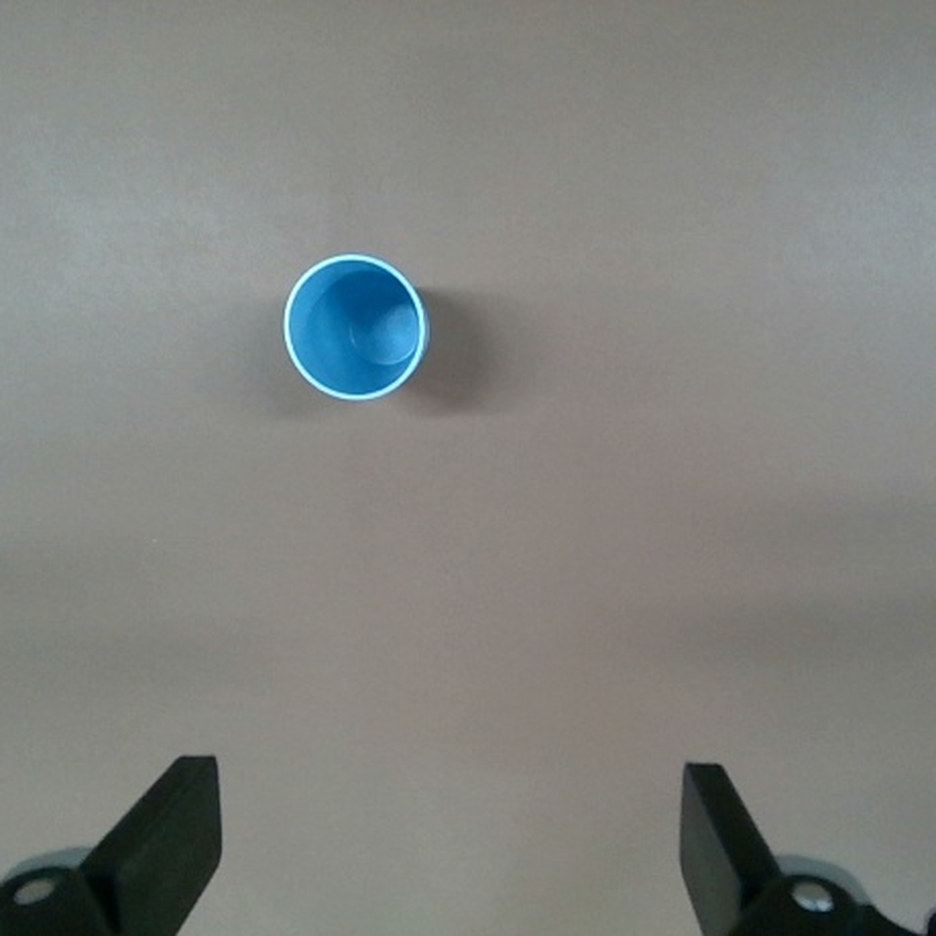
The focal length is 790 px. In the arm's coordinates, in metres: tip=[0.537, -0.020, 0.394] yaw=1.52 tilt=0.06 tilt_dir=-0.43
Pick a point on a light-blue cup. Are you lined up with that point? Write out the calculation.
Light-blue cup: at (353, 316)
Spot straight below the gripper: (500, 482)
Offset right in the picture ≈ -0.097 m
Offset up in the picture ≈ 0.114 m
Picture right, in the arm's axes = (cos(yaw), sin(yaw)) = (cos(1.52), sin(1.52)) = (0.051, 0.999)
Picture up, in the arm's axes = (-sin(yaw), cos(yaw)) = (-0.999, 0.051)
Move = offset right · picture right + offset up · picture up = -0.097 · (0.051, 0.999) + 0.114 · (-0.999, 0.051) = (-0.119, -0.091) m
New position = tip + move = (0.537, -0.020) + (-0.119, -0.091) = (0.418, -0.111) m
Length of the move = √((-0.119)² + (-0.091)²) = 0.150 m
Lined up (within 0.02 m)? 0.150 ≥ 0.02, so no
